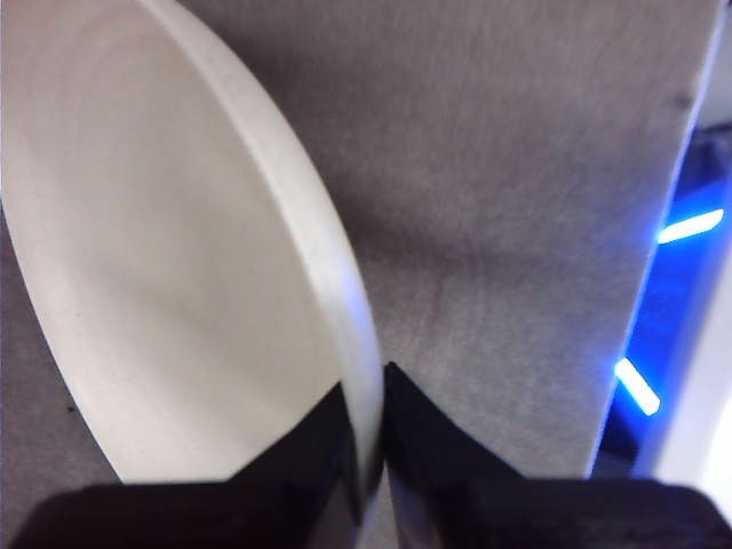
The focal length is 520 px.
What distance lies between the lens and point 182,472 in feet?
0.65

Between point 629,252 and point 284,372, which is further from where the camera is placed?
point 629,252

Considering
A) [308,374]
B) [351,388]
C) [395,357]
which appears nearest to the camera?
[351,388]

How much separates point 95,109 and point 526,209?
167mm

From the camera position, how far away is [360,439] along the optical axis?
0.343ft

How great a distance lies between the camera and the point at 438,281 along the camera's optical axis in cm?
23.2

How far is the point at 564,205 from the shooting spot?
8.77 inches

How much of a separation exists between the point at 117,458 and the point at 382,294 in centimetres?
12.8

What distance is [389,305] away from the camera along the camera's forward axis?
23.6 centimetres

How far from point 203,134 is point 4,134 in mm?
101

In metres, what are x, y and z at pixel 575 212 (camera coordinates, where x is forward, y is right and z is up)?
(0.222, 0.086, 0.027)

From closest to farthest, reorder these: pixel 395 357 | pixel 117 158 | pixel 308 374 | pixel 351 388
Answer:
pixel 351 388 < pixel 308 374 < pixel 117 158 < pixel 395 357

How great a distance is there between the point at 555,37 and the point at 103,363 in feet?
0.77

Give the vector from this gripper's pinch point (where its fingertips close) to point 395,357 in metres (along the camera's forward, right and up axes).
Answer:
(0.104, 0.009, -0.011)

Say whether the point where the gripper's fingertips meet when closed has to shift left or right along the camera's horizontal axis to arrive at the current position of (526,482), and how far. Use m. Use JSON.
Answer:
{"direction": "right", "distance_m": 0.017}

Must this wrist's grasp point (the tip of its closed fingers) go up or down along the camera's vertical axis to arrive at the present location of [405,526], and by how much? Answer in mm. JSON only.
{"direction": "down", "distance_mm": 21}

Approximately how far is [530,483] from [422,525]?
0.03m

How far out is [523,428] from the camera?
23.2 cm

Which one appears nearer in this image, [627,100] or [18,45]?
[18,45]

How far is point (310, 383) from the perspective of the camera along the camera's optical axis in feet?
0.49

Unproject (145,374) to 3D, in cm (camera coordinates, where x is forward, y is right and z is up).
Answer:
(20.7, -9.1, -3.9)

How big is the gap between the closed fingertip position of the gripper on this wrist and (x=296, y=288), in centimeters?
3.2

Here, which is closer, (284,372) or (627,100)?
(284,372)

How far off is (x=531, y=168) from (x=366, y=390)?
0.16 meters

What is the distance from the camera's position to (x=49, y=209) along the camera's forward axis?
0.662 feet

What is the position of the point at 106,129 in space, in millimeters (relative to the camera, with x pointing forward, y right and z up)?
(166, -85, 46)

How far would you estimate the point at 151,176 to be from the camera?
16.5 centimetres
